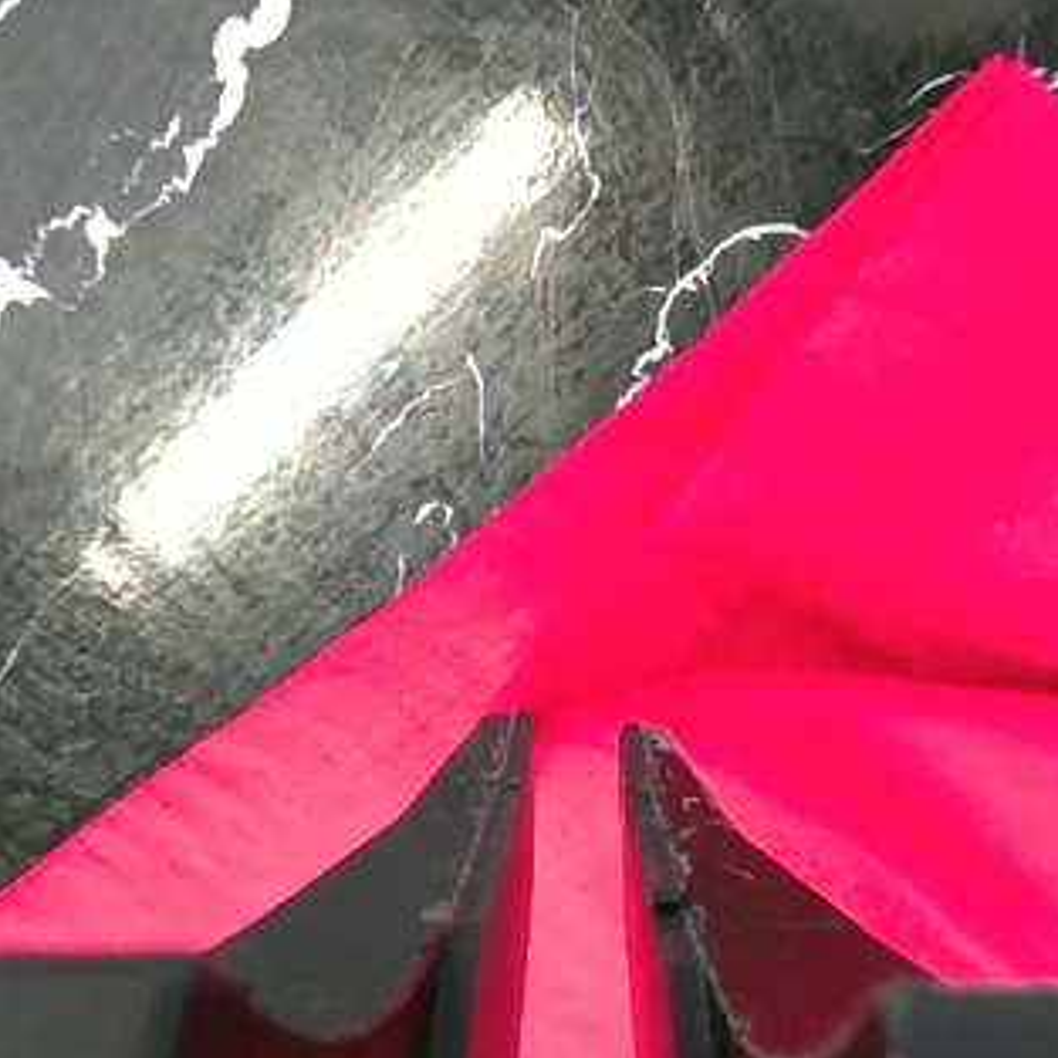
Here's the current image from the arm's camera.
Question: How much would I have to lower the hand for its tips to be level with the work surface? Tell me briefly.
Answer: The tips are 0.074m up.

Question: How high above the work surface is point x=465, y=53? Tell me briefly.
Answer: It's 0.000m up.

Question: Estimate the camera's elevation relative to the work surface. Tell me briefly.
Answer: The camera is at 0.211m.

